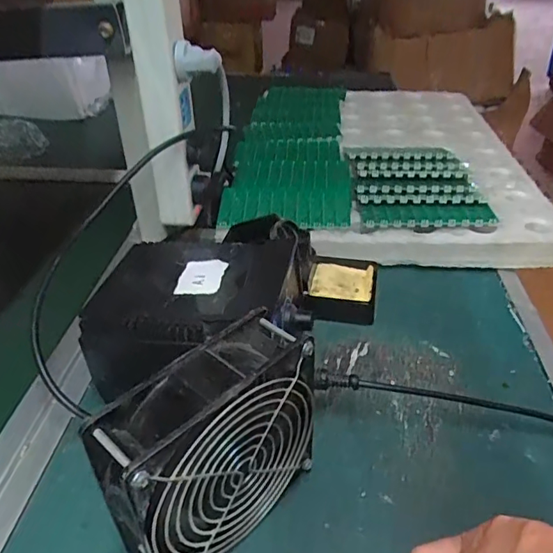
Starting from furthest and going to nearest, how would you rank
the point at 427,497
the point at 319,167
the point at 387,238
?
the point at 319,167 > the point at 387,238 > the point at 427,497

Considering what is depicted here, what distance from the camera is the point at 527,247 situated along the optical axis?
496 mm

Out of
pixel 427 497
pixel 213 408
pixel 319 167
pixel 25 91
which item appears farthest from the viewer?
pixel 25 91

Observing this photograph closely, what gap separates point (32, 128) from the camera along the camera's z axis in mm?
785

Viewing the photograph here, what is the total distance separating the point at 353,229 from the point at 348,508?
284 millimetres

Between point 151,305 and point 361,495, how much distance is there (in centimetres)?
19.0

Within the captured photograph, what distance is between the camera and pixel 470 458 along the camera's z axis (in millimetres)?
342

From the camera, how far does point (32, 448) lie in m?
0.356

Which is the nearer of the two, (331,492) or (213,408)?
(213,408)

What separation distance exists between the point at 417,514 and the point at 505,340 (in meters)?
0.196

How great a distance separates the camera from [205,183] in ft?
1.733

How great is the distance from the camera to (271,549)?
11.55 inches

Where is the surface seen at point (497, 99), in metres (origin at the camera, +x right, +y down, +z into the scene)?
(0.917, -0.734, 2.062)

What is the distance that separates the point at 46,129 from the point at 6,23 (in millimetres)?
539

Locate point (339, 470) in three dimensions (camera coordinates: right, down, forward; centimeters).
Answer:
(4.3, 13.1, 33.5)

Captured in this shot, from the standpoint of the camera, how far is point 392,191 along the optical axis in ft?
1.806

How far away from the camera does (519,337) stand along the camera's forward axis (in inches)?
17.25

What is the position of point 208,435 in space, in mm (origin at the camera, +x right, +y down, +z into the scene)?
(-32, 74, 236)

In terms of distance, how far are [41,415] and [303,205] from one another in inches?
12.36

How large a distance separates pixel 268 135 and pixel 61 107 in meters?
0.417

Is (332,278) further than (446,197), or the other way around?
(446,197)

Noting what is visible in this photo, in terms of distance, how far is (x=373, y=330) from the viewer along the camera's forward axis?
17.69 inches

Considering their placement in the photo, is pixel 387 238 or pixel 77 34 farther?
pixel 387 238
